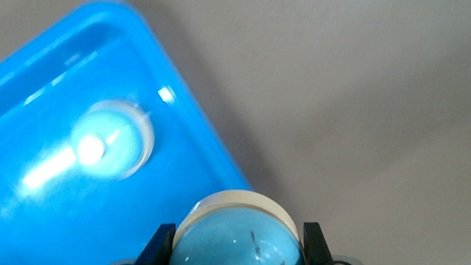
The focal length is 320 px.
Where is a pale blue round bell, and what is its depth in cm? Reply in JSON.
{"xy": [238, 255], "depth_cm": 12.0}
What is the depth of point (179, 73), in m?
0.264
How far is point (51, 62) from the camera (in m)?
0.243
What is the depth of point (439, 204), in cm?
27.3
